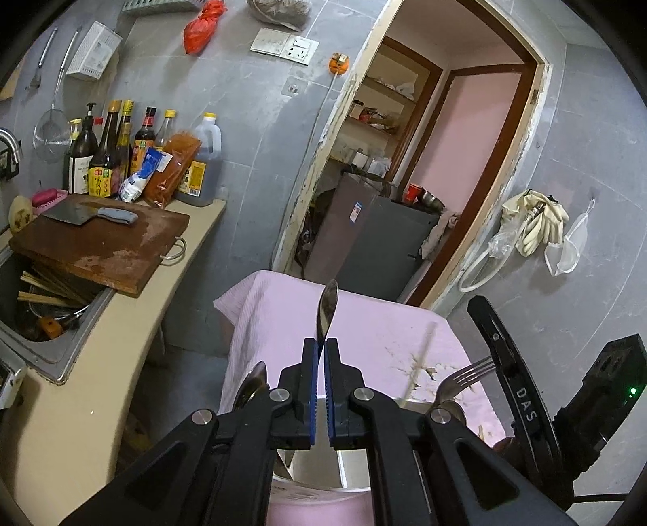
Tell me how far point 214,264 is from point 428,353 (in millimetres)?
706

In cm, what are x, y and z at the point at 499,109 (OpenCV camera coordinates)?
(102.6, -98.9, 87.8)

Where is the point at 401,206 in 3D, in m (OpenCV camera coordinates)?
(0.410, -0.380, 1.164)

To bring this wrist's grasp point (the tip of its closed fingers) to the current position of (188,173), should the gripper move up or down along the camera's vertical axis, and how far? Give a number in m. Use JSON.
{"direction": "up", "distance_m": 0.313}

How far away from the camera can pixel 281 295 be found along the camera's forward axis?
0.426 m

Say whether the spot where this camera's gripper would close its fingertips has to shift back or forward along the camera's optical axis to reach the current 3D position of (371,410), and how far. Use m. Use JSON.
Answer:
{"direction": "back", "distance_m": 0.059}

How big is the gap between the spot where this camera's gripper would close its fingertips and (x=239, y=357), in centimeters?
26.0

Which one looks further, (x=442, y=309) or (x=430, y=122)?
(x=430, y=122)

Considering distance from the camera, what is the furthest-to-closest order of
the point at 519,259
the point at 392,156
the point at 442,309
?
the point at 392,156, the point at 442,309, the point at 519,259

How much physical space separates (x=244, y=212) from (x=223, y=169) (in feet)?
0.495

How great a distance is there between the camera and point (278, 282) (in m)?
0.444

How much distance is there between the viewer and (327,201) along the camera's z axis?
5.357 ft

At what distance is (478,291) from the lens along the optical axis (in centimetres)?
94.8

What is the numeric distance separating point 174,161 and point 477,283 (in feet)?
3.802

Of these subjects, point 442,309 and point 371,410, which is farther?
point 442,309

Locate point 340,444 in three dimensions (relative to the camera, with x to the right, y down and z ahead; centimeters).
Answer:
(0.7, 5.1, 6.7)

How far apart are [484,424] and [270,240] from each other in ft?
2.531

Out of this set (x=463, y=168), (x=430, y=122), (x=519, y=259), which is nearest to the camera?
(x=519, y=259)

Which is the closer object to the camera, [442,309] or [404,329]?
[404,329]

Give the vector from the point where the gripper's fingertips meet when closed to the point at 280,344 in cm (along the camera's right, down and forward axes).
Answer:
(-5.7, 5.5, 21.6)

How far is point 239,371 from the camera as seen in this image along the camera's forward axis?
0.326m

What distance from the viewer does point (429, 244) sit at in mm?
1275

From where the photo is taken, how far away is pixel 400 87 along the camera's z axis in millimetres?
1477

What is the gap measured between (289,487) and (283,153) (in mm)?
723

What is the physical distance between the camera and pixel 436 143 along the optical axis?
4.806 feet

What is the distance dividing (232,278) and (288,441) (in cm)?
84.5

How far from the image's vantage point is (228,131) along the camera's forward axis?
1.865ft
